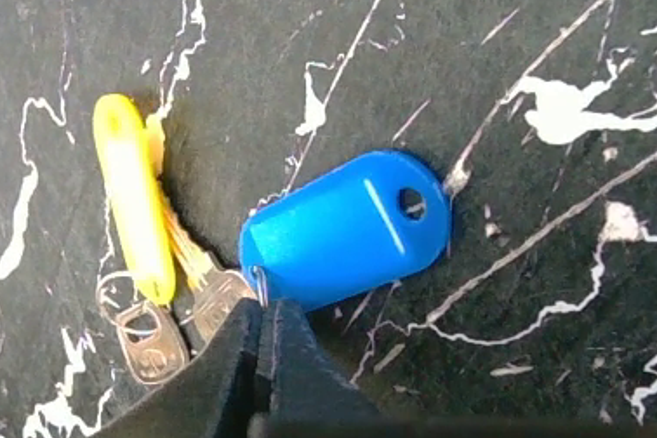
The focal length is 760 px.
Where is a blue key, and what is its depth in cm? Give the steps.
Position in the image: (355, 230)
Edges: (317, 179), (371, 287)
Size in pixels = sqrt((371 - 317)^2 + (287 - 179)^2) = 121 px
Real size: about 2.1 cm
Depth = focal length * real size / size in pixels = 760 * 2.1 / 121 = 13.2 cm
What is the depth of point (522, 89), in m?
0.113
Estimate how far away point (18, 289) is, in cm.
22.6
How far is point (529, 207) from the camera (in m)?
0.116
